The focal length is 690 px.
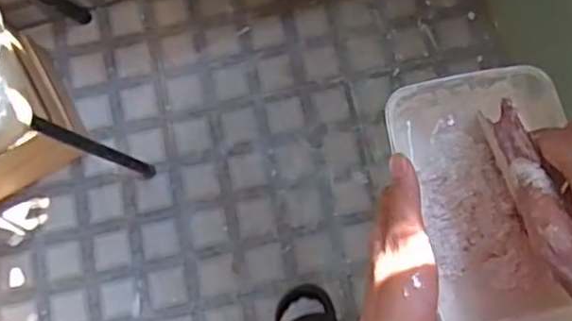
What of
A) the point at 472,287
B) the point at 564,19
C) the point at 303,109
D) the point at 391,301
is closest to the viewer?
the point at 391,301

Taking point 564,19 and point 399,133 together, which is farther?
point 564,19

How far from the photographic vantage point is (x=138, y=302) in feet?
4.739

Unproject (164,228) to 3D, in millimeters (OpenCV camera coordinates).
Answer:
(-250, 142, 1484)

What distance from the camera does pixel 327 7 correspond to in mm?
1512

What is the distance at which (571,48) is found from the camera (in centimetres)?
99.9

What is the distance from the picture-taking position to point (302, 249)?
4.673 ft

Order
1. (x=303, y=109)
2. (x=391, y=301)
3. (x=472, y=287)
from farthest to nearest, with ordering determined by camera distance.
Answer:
(x=303, y=109), (x=472, y=287), (x=391, y=301)

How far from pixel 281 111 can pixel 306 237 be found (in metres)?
0.275

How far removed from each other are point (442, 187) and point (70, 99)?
4.030 feet

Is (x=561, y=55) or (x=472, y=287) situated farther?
(x=561, y=55)

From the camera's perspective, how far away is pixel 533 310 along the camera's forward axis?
0.431 m

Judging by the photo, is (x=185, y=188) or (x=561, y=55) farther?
(x=185, y=188)

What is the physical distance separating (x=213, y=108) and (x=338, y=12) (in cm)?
34.4

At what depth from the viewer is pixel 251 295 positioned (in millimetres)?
1416

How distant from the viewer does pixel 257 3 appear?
1.538m

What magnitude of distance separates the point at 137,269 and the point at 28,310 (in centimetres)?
23.1

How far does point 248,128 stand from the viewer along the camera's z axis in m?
1.486

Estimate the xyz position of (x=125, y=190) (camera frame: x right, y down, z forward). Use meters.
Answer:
(-0.332, 0.061, 1.499)

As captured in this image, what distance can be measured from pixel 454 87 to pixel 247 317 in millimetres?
1038

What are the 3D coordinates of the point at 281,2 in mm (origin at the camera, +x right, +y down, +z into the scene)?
(-9, -352, 1533)

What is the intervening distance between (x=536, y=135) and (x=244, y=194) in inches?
44.63

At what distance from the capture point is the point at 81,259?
148.5cm
